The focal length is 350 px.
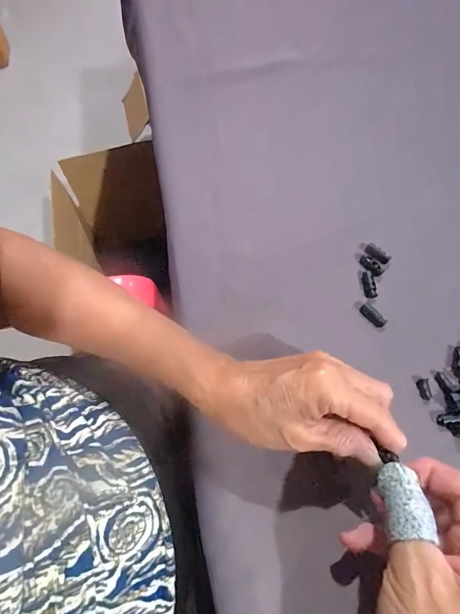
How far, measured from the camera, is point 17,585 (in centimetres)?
18.4

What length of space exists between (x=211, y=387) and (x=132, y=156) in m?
0.647

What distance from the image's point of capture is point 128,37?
0.657m

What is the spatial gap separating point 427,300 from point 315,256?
23.4 cm

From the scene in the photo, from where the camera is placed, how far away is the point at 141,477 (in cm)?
27.0

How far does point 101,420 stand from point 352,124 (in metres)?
0.495

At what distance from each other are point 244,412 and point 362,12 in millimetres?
571

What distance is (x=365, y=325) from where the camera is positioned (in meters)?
0.712

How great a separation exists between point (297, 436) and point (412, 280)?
0.538 metres

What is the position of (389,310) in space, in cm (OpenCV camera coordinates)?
(30.9, 0.8, 68.7)

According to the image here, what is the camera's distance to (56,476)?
0.765 ft

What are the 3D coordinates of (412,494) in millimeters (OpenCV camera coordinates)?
(105, 107, 202)

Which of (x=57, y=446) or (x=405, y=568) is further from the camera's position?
(x=57, y=446)

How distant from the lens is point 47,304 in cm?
26.5

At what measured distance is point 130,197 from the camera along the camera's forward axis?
0.804 meters

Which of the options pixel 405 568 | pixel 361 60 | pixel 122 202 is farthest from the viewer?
pixel 122 202

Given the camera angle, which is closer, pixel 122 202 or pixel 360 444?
pixel 360 444

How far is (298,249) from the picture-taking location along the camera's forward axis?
61.1cm

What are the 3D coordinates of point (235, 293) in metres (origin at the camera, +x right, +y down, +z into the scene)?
(0.009, -0.025, 0.643)

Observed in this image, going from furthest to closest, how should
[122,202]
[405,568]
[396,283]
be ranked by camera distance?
1. [122,202]
2. [396,283]
3. [405,568]

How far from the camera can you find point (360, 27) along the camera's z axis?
465 millimetres

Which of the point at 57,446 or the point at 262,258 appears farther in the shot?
the point at 262,258

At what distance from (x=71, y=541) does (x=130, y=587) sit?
56 millimetres
